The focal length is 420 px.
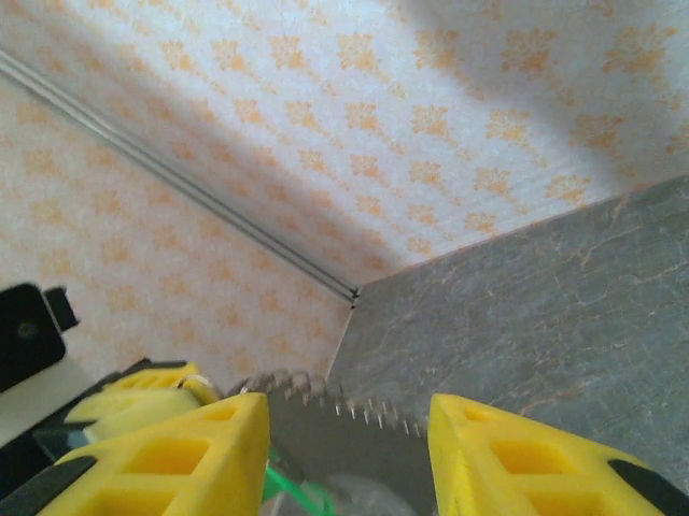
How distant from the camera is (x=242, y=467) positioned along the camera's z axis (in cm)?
7.4

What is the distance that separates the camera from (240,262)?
89.1 centimetres

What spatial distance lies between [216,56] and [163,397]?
0.537 meters

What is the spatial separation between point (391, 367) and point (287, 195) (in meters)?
0.362

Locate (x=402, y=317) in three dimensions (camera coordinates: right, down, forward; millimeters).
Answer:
(95, 112, 749)

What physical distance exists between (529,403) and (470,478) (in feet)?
1.465

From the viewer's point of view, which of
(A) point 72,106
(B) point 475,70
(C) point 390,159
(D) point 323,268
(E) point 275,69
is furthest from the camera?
(D) point 323,268

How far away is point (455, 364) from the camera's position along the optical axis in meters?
0.575

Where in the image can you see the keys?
[322, 406]

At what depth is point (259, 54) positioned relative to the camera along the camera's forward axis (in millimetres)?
544

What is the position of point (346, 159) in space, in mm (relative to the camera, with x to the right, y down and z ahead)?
(-4, -147, 653)

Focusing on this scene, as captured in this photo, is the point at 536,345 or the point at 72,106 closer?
the point at 536,345

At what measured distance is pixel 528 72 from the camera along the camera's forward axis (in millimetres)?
441

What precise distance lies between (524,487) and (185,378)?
153mm

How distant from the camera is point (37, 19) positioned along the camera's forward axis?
2.091ft

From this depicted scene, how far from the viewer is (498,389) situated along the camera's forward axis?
494 mm

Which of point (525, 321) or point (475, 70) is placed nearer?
point (475, 70)

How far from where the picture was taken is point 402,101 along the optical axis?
52.7cm
